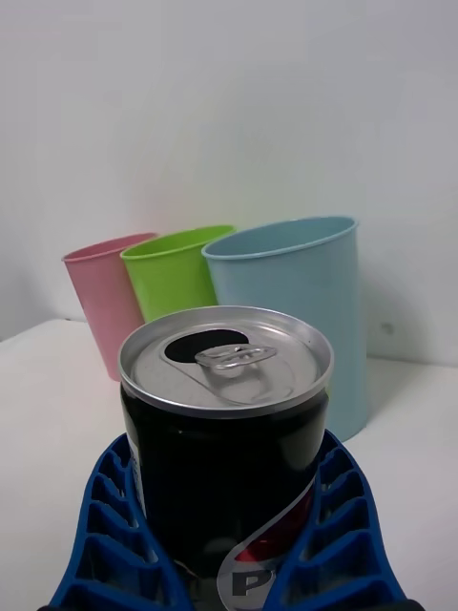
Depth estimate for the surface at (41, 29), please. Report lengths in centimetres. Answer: 68 centimetres
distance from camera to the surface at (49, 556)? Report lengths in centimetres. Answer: 34 centimetres
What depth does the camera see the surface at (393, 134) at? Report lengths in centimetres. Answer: 43 centimetres
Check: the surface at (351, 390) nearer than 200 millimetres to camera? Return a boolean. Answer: False
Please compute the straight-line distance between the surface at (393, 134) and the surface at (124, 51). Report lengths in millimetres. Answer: 445 millimetres
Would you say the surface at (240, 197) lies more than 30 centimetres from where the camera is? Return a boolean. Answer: True
